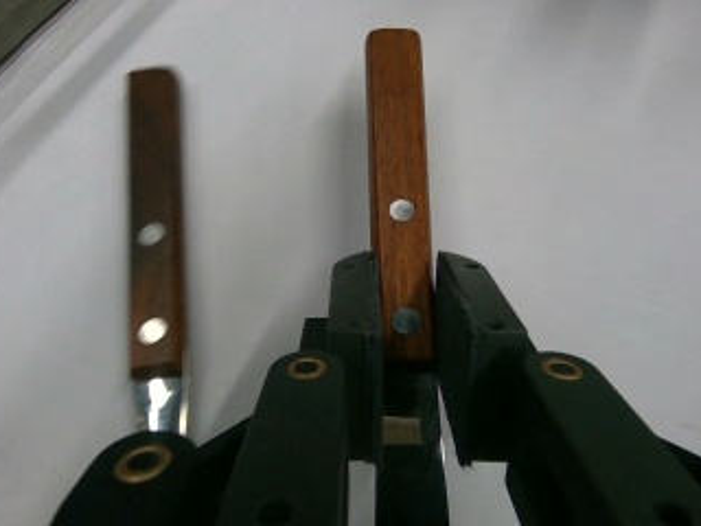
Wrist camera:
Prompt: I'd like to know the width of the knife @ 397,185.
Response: Approximately 0.012 m.

